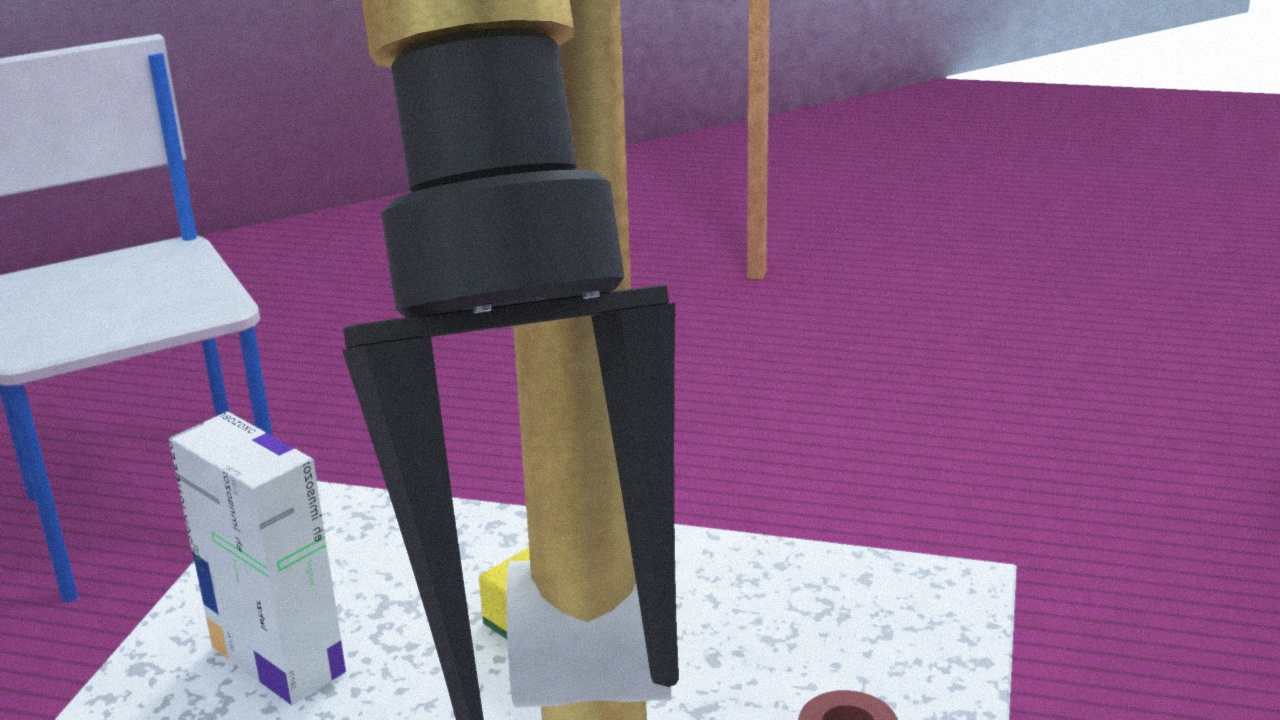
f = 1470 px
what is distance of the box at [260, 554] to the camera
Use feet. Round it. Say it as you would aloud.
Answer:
Three feet.
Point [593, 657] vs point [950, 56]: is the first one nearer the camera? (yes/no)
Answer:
Yes.
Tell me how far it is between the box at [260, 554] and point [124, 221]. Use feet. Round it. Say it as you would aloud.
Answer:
Eleven feet.
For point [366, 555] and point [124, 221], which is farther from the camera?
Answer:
Point [124, 221].
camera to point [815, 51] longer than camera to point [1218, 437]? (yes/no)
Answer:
Yes.
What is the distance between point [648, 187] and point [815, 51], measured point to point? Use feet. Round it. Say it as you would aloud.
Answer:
Three feet.
